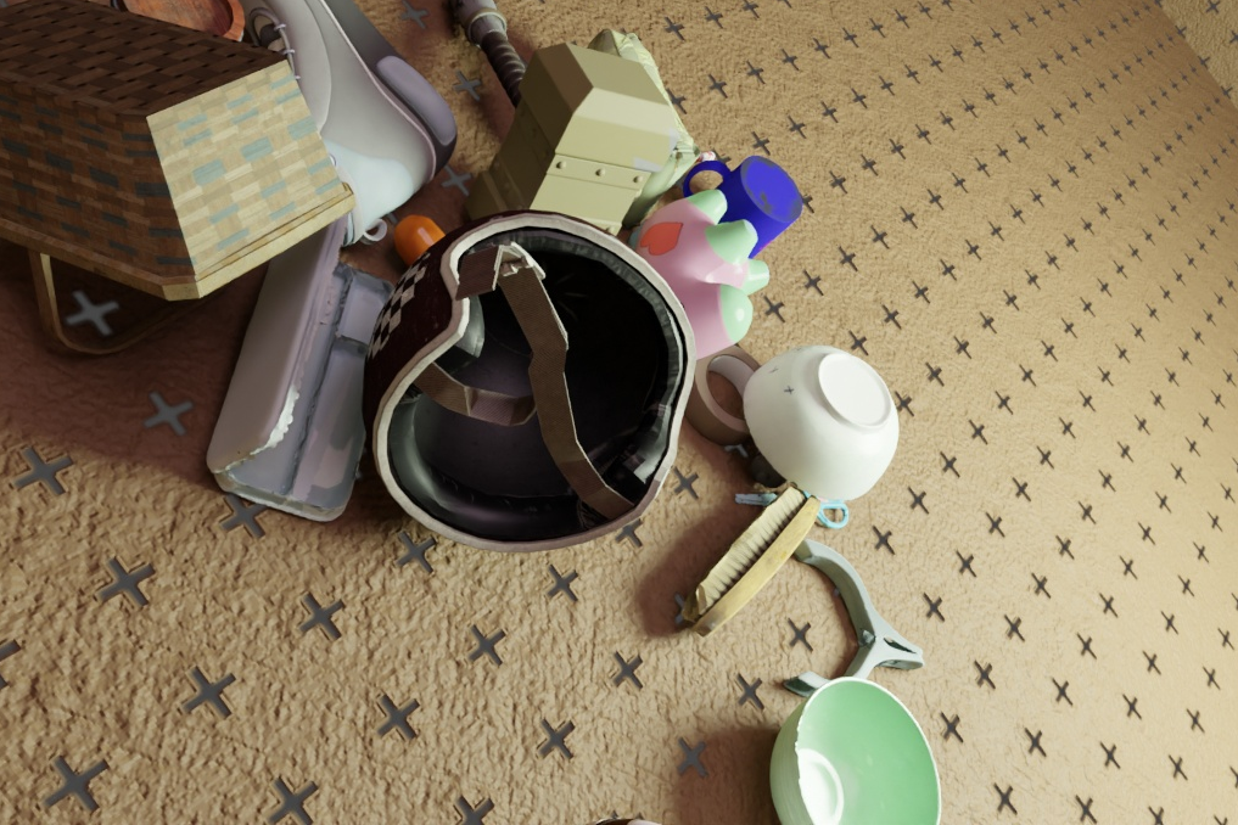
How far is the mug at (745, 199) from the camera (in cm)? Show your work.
Opposite edges: (698, 161), (780, 234)
Actual span across the line of sight: about 11.2 cm
Span in pixels = sqrt((780 - 698)^2 + (234 - 161)^2) = 110 px
Focal length: about 1120 px
Distance = focal length * actual span / span in pixels = 1120 * 11.2 / 110 = 114.0 cm
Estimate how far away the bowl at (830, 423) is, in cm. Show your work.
Opposite edges: (745, 421), (899, 421)
Actual span across the line of sight: about 14.1 cm
Span in pixels = 899 - 745 = 154 px
Distance = focal length * actual span / span in pixels = 1120 * 14.1 / 154 = 102.5 cm
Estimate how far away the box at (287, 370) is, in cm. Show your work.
Opposite edges: (342, 221), (250, 500)
Actual span across the line of sight: about 20.4 cm
Span in pixels = sqrt((342 - 250)^2 + (500 - 221)^2) = 294 px
Distance = focal length * actual span / span in pixels = 1120 * 20.4 / 294 = 77.7 cm
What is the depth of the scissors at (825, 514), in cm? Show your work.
Opposite edges: (734, 500), (849, 517)
Actual span across the line of sight: about 10.9 cm
Span in pixels = sqrt((849 - 734)^2 + (517 - 500)^2) = 116 px
Distance = focal length * actual span / span in pixels = 1120 * 10.9 / 116 = 105.2 cm
